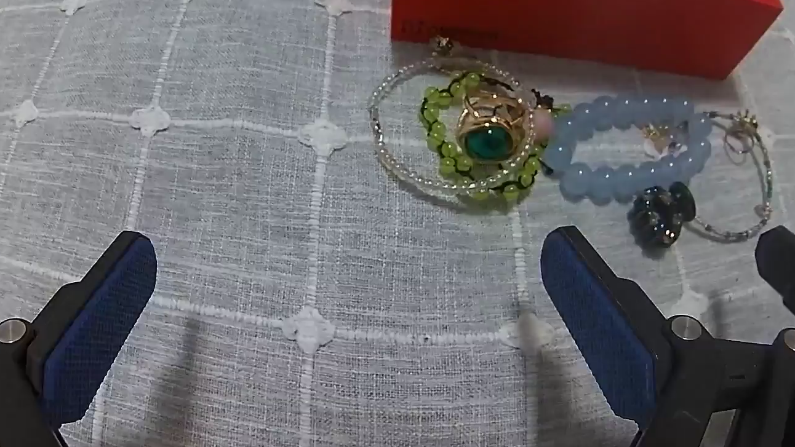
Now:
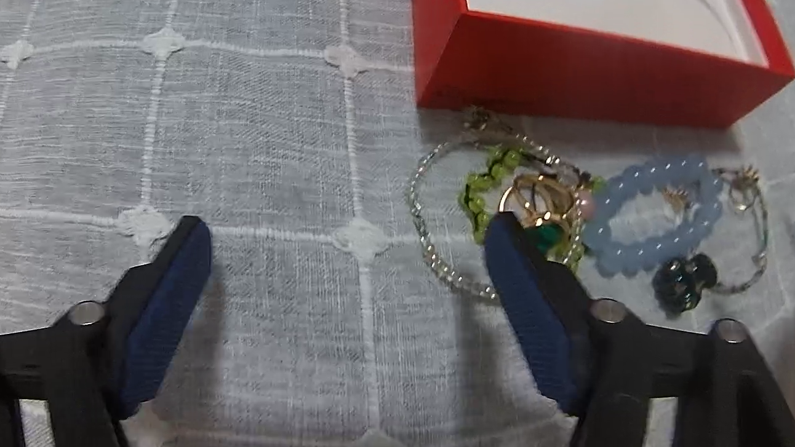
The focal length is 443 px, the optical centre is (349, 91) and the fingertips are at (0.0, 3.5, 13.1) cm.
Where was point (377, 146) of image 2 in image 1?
[351, 68]
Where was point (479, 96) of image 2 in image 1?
[443, 26]
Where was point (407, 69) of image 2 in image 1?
[387, 12]
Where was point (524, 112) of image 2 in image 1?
[495, 47]
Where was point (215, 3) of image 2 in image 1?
out of view
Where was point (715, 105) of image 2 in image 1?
[702, 47]
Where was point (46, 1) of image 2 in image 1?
out of view
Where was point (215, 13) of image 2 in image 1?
out of view
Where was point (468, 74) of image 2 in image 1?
[430, 5]
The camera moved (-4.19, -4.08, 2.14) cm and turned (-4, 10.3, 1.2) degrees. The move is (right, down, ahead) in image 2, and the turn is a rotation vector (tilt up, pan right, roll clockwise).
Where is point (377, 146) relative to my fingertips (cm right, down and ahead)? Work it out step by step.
Match in image 1: (351, 68)
Lens distortion: small
Without the rotation = (351, 68) rotated by (4, -10.3, -1.2) degrees = (269, 37)
Disparity in y = 37 − 146 = -109 px
Pixels from centre = 37 − 91 = -54 px
Depth = (focal length × move down − pixels from centre × move ahead) / disparity = (443 × (-4.08) − (-54) × 2.14) / (-109) = (-1807.44 − (-115.56)) / (-109) = -1691.88 / (-109) = 15.5 cm
Right of the camera = (x − centre x) × depth / focal length = (377 − 349) × 15.5 / 443 = 1.0 cm
Down from the camera = (y − centre y) × depth / focal length = (146 − 91) × 15.5 / 443 = 1.9 cm
Offset = (right, down, depth) − fingertips = (1.0, 1.9, 15.5) − (0.0, 3.5, 13.1) = (1.0, -1.6, 2.4) cm
Would closing now pinch that exact spot? no
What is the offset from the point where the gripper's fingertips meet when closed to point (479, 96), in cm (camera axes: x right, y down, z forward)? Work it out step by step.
Match in image 1: (443, 26)
Lens distortion: small
Without the rotation = (443, 26) rotated by (4, -10.3, -1.2) degrees = (361, -5)
Disparity in x = 361 − 479 = -118 px
Pixels from centre = 361 − 349 = 12 px
Depth = (focal length × move right − pixels from centre × move ahead) / disparity = (443 × (-4.19) − 12 × 2.14) / (-118) = (-1856.17 − 25.68) / (-118) = -1881.85 / (-118) = 15.9 cm
Right of the camera = (x − centre x) × depth / focal length = (479 − 349) × 15.9 / 443 = 4.7 cm
Down from the camera = (y − centre y) × depth / focal length = (96 − 91) × 15.9 / 443 = 0.2 cm
Offset = (right, down, depth) − fingertips = (4.7, 0.2, 15.9) − (0.0, 3.5, 13.1) = (4.7, -3.3, 2.8) cm
Would closing now pinch that exact spot? no
